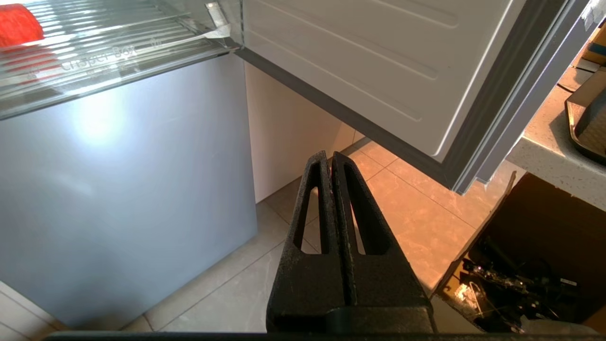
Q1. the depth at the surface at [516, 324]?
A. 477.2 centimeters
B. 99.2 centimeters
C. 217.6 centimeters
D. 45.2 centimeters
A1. B. 99.2 centimeters

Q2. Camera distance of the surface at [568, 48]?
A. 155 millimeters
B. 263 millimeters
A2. B. 263 millimeters

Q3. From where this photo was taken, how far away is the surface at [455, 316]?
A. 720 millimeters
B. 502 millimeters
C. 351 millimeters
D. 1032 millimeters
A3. D. 1032 millimeters

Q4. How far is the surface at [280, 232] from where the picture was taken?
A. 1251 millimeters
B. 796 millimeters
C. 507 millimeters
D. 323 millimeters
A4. A. 1251 millimeters

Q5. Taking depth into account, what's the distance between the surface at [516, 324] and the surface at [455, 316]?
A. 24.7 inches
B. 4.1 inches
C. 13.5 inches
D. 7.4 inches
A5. D. 7.4 inches

